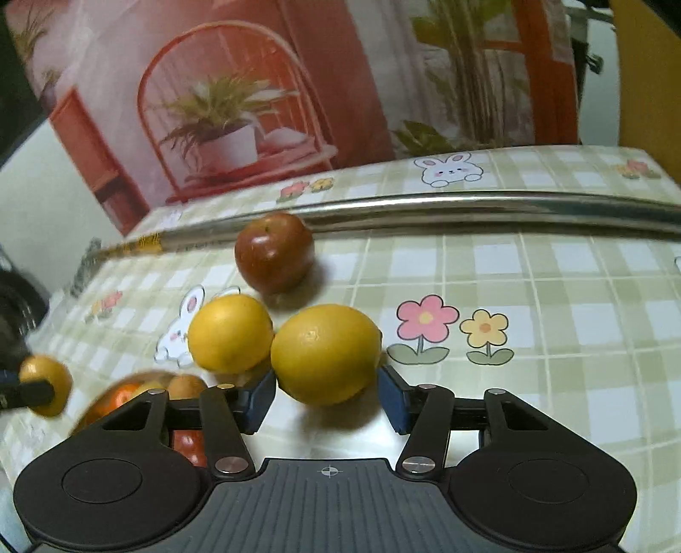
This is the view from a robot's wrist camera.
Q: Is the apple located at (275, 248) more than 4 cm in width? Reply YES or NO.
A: YES
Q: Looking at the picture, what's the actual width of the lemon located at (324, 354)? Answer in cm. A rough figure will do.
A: Best guess: 5 cm.
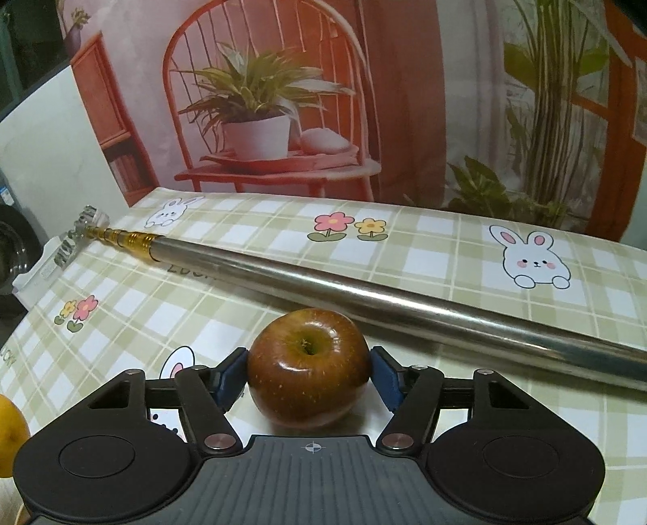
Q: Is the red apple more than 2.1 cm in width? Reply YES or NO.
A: YES
